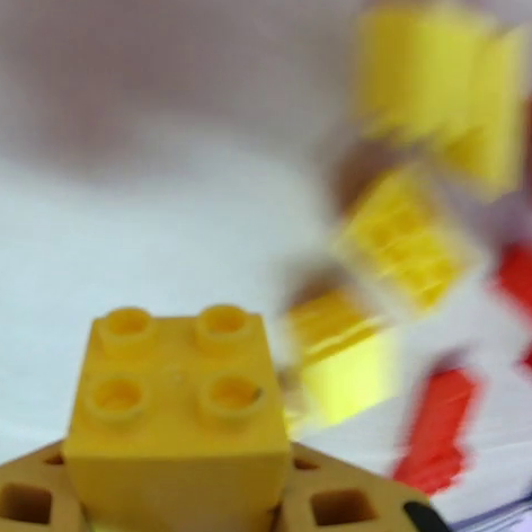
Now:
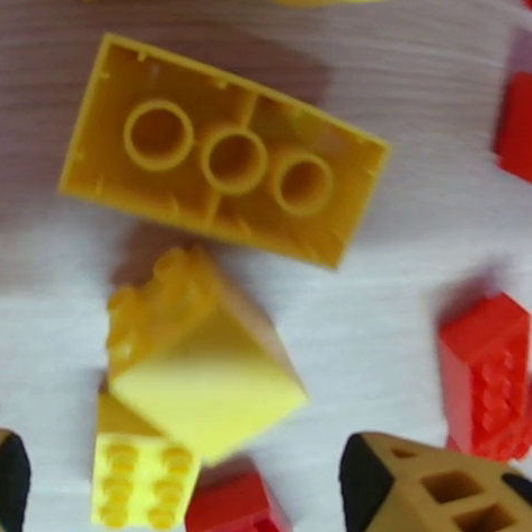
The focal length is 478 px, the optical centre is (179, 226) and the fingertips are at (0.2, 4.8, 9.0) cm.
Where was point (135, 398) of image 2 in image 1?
[327, 372]
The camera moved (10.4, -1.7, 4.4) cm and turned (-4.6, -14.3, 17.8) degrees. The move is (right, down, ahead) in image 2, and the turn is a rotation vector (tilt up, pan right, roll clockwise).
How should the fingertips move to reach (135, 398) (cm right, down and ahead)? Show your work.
Same point in image 1: (327, 372)
Lens distortion: small
With the camera's turn undone = (327, 372) rotated by (4.6, 14.3, -17.8) degrees = (504, 270)
Disparity in x = 504 − 135 = 369 px
Pixels from centre = 504 − 179 = 325 px
Depth = (focal length × move right − pixels from centre × move ahead) / disparity = (478 × 10.4 − 325 × 4.4) / 369 = (4971.2 − 1430) / 369 = 3541.2 / 369 = 9.6 cm
Right of the camera ≈ -0.9 cm
Down from the camera ≈ 3.6 cm
From the fingertips = (right, down, depth) − fingertips = (-0.9, 3.6, 9.6) − (0.2, 4.8, 9.0) = (-1.1, -1.2, 0.6) cm
Would the fingertips close on that exact spot? maybe
